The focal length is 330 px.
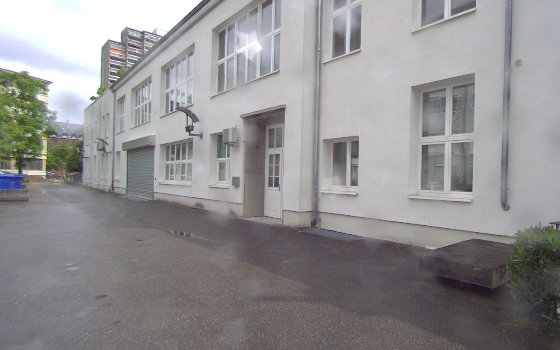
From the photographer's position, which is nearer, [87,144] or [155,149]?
[155,149]

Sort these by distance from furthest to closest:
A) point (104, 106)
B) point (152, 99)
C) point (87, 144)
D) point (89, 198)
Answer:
point (87, 144) > point (104, 106) > point (152, 99) > point (89, 198)

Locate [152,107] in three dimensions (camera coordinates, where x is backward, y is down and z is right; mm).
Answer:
(-20260, -3896, -7690)

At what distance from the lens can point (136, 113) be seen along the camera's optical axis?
24.0 m

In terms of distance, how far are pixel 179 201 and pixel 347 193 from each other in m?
10.5

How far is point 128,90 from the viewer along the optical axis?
80.6 feet

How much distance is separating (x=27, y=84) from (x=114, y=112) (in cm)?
2789

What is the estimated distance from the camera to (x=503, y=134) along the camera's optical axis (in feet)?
19.1

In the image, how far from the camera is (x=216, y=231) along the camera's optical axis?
29.1 ft

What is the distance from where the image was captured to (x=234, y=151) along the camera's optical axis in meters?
12.4

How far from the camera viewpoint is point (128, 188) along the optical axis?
2435 cm

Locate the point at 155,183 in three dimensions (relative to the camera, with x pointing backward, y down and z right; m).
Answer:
(-19.58, 0.48, -7.26)

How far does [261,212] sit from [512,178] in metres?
8.16

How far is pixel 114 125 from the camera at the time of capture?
28275mm

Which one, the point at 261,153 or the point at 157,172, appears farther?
the point at 157,172

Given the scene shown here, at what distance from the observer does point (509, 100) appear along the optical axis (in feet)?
19.1

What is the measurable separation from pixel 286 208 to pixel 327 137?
237 centimetres

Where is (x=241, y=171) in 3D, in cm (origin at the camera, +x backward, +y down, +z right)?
(-1201, -11, -136)

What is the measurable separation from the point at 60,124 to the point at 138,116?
35578 mm

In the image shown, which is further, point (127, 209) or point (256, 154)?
point (127, 209)

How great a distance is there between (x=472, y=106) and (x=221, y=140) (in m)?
8.38

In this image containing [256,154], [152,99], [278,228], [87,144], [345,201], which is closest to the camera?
[345,201]

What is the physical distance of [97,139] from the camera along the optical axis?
30455 mm
